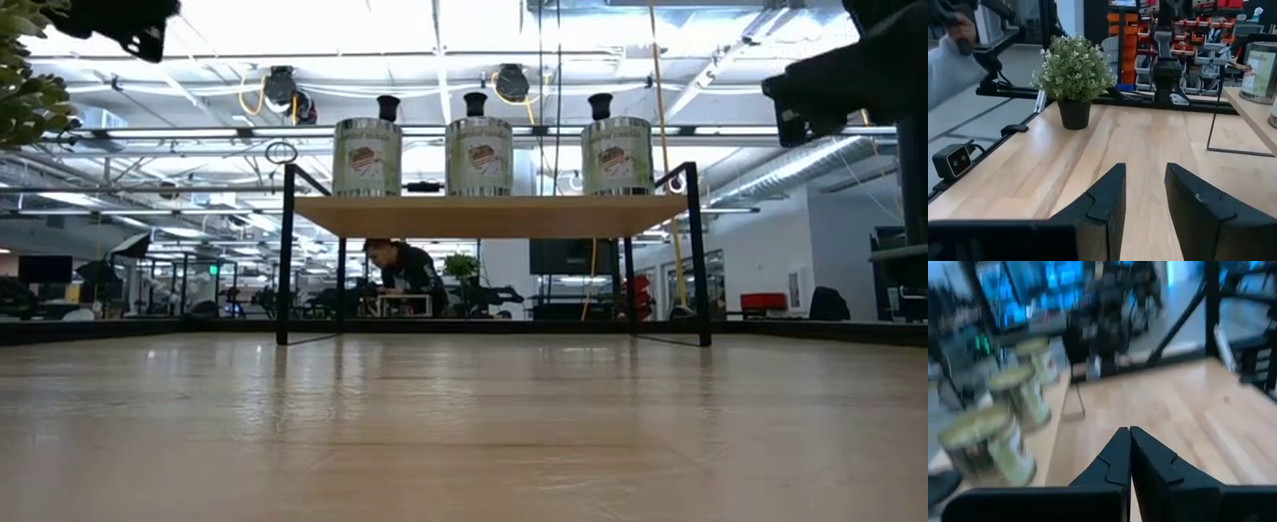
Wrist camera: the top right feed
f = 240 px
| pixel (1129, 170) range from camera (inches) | 18 |
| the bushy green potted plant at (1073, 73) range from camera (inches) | 20 |
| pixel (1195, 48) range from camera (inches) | 84 |
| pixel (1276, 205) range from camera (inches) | 14 |
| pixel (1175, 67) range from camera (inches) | 27 |
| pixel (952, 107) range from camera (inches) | 133 |
